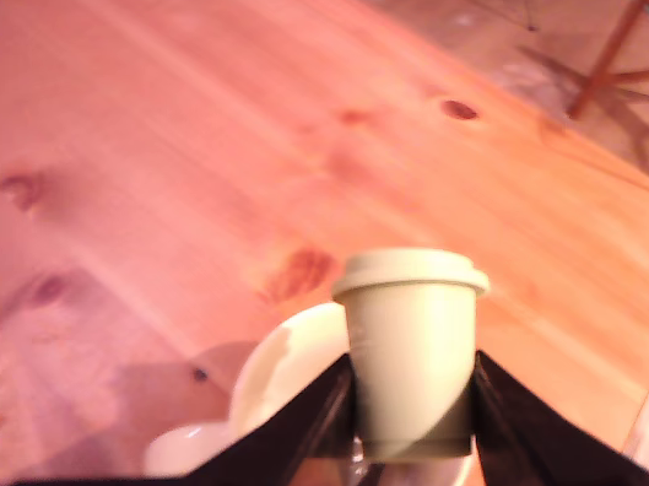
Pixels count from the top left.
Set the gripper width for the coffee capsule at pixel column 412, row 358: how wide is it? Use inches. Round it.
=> 1
